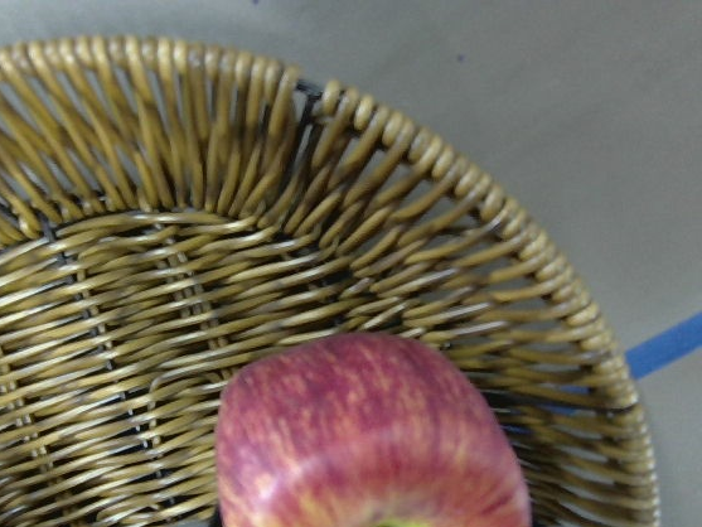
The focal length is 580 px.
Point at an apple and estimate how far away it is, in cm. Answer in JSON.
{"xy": [372, 486], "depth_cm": 10.4}
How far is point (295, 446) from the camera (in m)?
0.105
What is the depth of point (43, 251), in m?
0.162
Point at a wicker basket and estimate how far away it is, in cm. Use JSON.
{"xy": [131, 217], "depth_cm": 16.3}
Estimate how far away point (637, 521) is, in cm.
15.9
